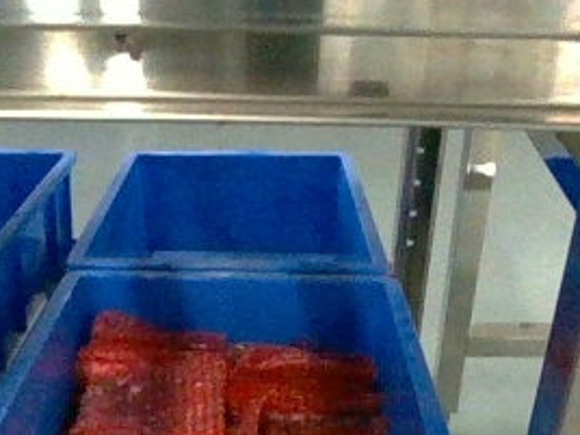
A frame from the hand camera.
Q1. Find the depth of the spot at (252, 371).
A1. 83.1 cm

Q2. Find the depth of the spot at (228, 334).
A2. 91.1 cm

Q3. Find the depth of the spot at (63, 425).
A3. 79.9 cm

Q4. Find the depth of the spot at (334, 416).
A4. 82.0 cm

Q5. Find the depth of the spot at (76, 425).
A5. 76.8 cm

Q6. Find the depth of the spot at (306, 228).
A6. 137.4 cm

